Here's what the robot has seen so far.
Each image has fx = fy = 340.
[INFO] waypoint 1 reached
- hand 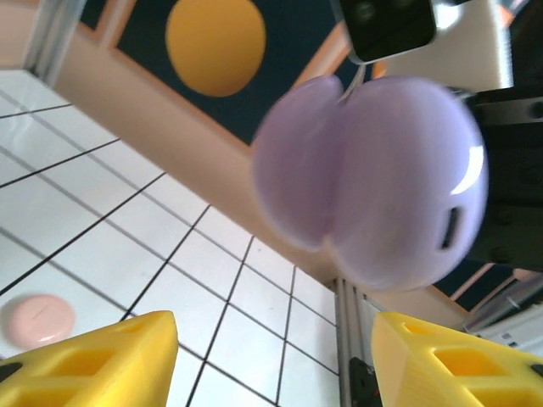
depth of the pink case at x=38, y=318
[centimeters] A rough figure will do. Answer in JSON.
{"value_cm": 28}
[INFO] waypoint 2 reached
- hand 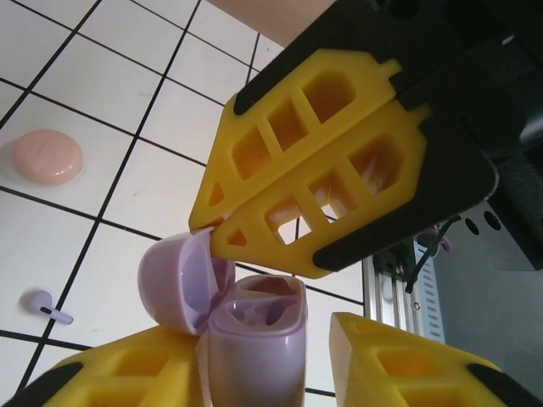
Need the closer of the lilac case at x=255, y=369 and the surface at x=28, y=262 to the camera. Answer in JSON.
{"value": "lilac case at x=255, y=369"}
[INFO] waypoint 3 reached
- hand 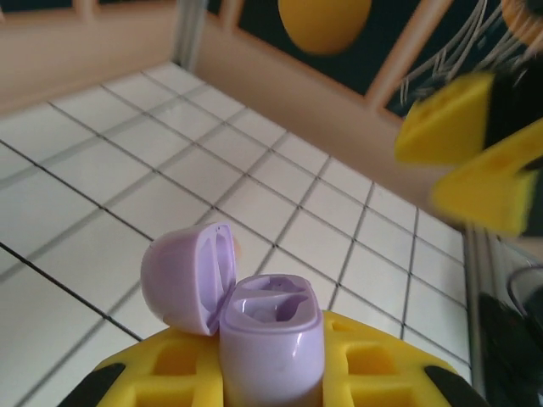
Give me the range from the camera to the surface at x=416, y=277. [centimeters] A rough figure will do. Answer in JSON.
{"value_cm": 52}
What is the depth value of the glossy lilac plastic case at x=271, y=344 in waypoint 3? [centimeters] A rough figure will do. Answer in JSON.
{"value_cm": 6}
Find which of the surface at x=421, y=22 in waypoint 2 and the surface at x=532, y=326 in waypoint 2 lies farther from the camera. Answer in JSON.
{"value": "surface at x=532, y=326 in waypoint 2"}
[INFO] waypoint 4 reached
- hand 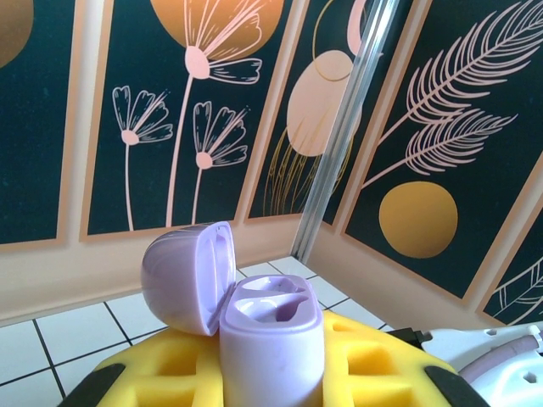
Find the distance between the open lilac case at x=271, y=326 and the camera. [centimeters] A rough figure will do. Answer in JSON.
{"value_cm": 6}
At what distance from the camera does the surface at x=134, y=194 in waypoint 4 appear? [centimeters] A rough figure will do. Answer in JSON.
{"value_cm": 56}
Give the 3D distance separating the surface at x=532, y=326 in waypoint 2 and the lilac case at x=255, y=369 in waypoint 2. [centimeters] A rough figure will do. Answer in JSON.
{"value_cm": 56}
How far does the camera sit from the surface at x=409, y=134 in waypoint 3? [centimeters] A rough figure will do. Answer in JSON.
{"value_cm": 19}
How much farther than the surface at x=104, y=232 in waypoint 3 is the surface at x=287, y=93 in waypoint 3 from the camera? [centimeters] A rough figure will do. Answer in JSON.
{"value_cm": 34}
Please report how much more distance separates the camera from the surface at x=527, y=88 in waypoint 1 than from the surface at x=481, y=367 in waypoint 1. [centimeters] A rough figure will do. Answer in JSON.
{"value_cm": 6}
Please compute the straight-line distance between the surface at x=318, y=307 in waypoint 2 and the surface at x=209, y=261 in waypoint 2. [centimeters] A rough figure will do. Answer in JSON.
{"value_cm": 30}
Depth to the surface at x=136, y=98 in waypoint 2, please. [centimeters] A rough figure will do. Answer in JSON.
{"value_cm": 36}
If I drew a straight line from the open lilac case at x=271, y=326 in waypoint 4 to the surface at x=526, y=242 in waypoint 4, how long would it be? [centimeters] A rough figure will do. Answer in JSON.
{"value_cm": 75}
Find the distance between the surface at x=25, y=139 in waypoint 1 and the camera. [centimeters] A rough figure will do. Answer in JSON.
{"value_cm": 46}
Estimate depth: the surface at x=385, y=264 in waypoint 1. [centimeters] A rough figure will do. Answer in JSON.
{"value_cm": 7}
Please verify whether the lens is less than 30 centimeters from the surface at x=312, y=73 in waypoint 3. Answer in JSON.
{"value": false}
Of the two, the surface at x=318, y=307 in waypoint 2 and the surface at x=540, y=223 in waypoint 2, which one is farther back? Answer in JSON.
{"value": "surface at x=318, y=307 in waypoint 2"}
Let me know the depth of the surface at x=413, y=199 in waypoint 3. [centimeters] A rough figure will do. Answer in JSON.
{"value_cm": 74}
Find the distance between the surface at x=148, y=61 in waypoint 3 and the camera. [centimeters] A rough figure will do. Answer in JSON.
{"value_cm": 69}
